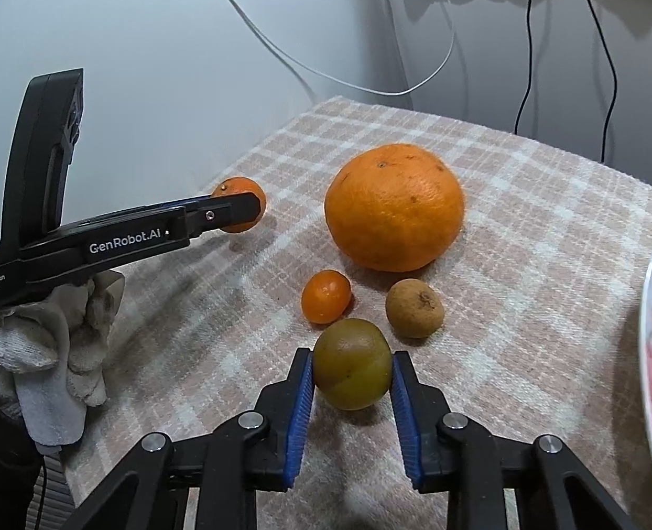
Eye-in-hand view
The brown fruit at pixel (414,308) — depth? 13.3 centimeters
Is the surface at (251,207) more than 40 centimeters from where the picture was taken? nope
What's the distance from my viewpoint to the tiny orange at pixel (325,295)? 15.9 centimeters
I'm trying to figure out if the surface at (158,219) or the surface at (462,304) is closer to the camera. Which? the surface at (158,219)
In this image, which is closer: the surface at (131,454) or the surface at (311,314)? the surface at (131,454)
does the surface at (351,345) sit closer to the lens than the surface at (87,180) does yep
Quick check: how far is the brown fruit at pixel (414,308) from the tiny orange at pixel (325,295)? 4.6 centimeters
